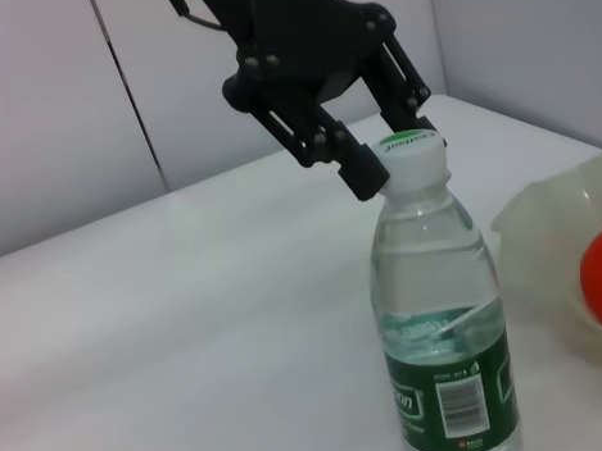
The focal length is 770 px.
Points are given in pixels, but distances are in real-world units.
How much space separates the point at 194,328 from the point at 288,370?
11.2cm

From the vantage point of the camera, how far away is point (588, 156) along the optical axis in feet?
2.23

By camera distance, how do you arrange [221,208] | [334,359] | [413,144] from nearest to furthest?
[413,144] → [334,359] → [221,208]

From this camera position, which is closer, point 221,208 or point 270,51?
point 270,51

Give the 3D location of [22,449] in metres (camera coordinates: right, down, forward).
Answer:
(-0.182, 0.147, 0.522)

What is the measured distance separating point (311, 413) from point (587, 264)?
0.624 feet

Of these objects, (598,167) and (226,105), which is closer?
(598,167)

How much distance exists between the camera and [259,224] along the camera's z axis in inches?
29.34

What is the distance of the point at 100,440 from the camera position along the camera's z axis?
508 mm

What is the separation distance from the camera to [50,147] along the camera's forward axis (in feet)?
2.77

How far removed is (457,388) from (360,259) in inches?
11.17

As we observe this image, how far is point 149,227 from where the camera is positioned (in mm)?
811

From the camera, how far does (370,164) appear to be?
33.4 cm

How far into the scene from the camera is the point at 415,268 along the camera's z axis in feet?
1.12

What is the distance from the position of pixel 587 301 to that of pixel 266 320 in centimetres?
23.3

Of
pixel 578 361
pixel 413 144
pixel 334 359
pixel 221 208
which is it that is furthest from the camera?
pixel 221 208

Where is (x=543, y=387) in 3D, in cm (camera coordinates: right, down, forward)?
(13.8, 9.3, 43.5)

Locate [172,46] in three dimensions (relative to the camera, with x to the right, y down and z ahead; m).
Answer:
(-0.136, -0.191, 0.851)

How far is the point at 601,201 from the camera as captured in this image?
0.54 metres

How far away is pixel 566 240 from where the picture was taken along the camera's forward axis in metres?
0.52

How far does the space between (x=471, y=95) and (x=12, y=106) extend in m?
0.50

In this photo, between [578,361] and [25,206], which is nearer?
[578,361]

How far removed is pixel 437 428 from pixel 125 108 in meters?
0.60
